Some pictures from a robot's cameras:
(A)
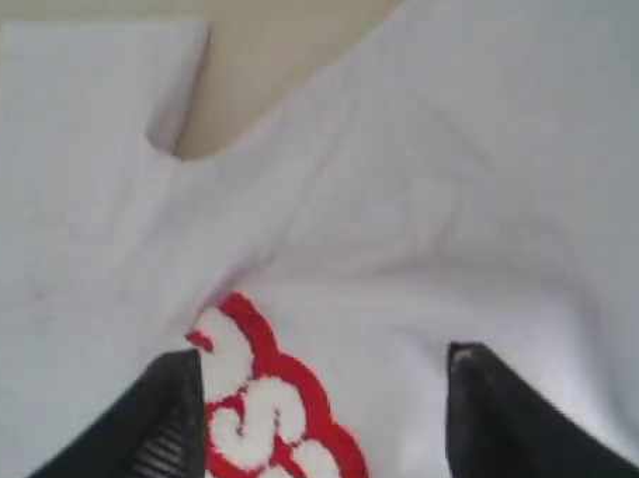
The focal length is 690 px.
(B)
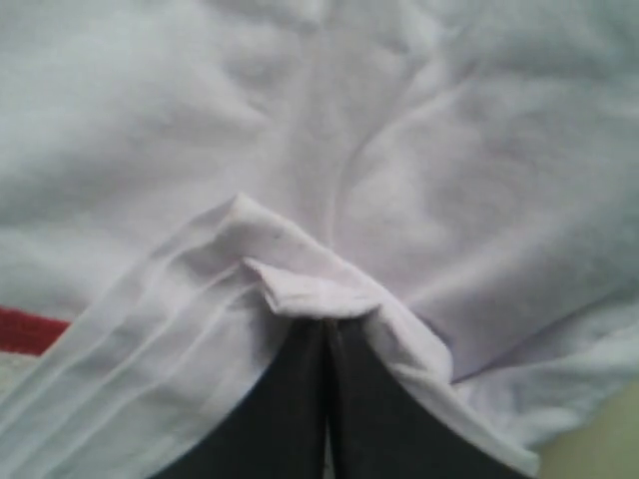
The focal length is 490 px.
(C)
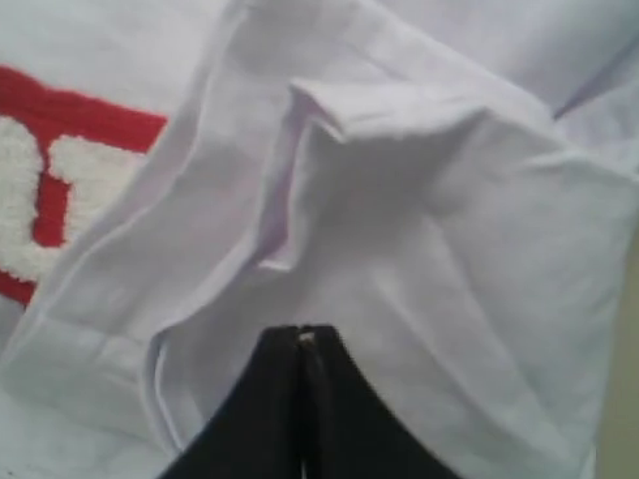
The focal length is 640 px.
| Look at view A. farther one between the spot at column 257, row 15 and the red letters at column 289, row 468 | the spot at column 257, row 15 |
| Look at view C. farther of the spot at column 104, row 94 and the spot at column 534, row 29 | the spot at column 104, row 94 |
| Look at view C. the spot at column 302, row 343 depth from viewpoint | 108 millimeters |
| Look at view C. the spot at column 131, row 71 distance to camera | 180 millimeters |
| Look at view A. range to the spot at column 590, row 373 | 248 millimeters |
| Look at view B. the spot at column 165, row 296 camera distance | 126 millimeters |
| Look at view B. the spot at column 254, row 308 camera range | 129 millimeters |
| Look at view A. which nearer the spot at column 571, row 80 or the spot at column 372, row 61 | the spot at column 571, row 80 |
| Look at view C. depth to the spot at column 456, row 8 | 143 millimeters |
